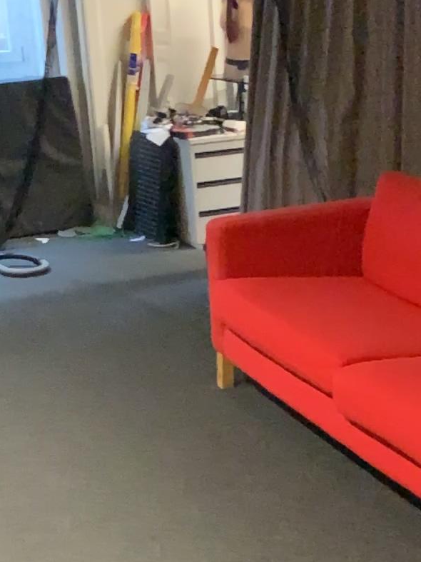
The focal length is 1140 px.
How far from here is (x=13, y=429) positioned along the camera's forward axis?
13.0 ft

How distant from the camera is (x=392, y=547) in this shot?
2.99 metres

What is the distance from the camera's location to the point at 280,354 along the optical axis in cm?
364

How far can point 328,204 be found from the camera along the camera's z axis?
4.35 m

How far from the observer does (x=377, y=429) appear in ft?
10.2

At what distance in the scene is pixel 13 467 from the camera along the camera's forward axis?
365 cm
